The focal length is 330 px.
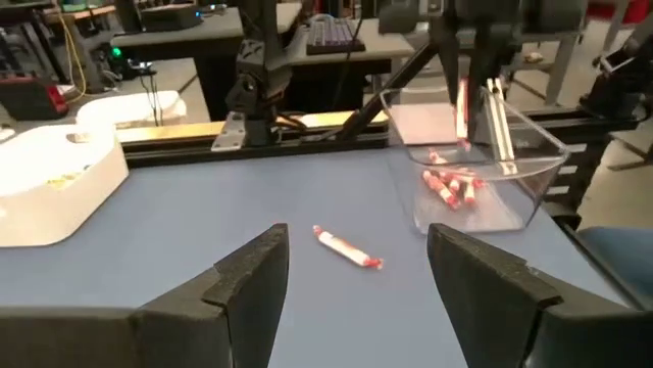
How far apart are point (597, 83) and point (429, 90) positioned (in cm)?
31.8

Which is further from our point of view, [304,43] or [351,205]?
[304,43]

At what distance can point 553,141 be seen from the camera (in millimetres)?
326

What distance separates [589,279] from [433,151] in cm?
27.2

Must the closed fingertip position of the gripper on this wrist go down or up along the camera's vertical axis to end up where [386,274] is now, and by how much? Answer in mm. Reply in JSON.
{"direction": "down", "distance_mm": 68}

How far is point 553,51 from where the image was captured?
7.976 ft

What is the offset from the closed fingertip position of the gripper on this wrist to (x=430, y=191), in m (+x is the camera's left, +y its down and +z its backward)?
(-0.095, -0.015, -0.233)

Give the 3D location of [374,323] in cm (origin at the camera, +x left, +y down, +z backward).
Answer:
(-4.0, 11.8, -28.7)

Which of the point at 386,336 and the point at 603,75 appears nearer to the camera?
the point at 386,336

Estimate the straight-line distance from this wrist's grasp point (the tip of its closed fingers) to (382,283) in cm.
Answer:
22.9

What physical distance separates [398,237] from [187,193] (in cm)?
30.6

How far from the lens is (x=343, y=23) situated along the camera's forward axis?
1.104 meters

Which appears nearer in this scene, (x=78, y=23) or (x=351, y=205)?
(x=351, y=205)

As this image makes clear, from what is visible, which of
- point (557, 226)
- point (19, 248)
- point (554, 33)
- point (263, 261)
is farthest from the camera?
point (19, 248)

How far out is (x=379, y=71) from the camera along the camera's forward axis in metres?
0.885

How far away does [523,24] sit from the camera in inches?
12.78

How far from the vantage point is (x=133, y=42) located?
84.4cm

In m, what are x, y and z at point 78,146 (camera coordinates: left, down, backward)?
(0.393, -0.064, -0.512)

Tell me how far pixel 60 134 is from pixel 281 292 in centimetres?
59.5

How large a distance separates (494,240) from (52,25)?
4.875 meters

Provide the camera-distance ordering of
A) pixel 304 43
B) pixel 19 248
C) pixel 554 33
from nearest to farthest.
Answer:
pixel 554 33, pixel 19 248, pixel 304 43

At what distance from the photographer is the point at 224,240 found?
1.277 feet

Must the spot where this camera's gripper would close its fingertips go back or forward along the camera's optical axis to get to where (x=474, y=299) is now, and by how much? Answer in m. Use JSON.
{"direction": "back", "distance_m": 0.031}

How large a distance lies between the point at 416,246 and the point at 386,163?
184mm

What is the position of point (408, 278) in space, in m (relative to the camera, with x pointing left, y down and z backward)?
(-0.078, 0.089, -0.325)

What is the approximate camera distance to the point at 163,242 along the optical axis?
15.47 inches

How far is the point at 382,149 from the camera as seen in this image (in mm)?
549
